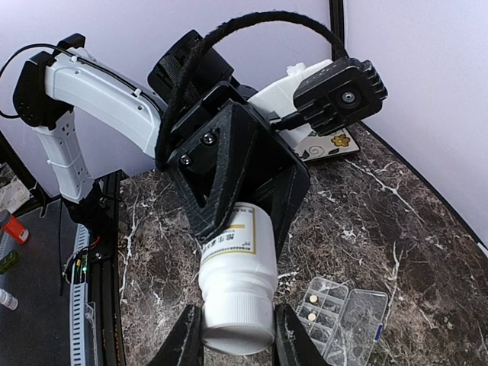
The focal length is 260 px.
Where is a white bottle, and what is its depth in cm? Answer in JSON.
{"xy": [238, 280], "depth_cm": 9.2}
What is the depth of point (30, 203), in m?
0.715
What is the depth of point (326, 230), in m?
0.476
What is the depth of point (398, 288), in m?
0.362
